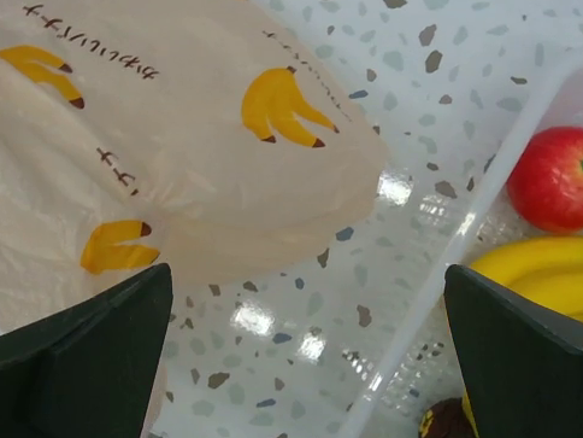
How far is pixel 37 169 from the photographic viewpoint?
19.2 cm

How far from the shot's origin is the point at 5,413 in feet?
0.23

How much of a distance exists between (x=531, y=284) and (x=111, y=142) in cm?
29.0

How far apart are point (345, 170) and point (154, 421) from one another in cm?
28.6

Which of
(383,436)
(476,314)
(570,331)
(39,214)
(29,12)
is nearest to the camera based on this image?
(570,331)

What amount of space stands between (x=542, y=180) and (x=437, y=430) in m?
0.20

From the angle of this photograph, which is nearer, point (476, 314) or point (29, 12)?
point (476, 314)

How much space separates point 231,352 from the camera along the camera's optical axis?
407 millimetres

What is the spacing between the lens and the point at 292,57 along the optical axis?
0.948 ft

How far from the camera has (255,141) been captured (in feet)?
0.81

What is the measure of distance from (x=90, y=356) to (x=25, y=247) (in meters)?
0.10

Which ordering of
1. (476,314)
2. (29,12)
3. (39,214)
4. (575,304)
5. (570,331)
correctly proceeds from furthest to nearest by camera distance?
(575,304) → (29,12) → (39,214) → (476,314) → (570,331)

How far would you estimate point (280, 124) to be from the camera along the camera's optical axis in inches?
10.14

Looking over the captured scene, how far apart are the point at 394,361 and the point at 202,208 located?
16.4 centimetres

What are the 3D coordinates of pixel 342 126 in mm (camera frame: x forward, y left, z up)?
(273, -30, 54)

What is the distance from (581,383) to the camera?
73 mm

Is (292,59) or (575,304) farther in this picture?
(575,304)

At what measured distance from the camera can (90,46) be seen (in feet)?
0.85

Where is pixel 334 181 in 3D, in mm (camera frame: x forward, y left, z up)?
(264, -24, 21)

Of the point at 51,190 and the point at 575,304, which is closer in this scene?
the point at 51,190

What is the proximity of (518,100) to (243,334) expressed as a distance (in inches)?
12.14

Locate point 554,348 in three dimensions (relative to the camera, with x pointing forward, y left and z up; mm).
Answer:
(81, -46, -23)

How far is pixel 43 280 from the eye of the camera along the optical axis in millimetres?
182
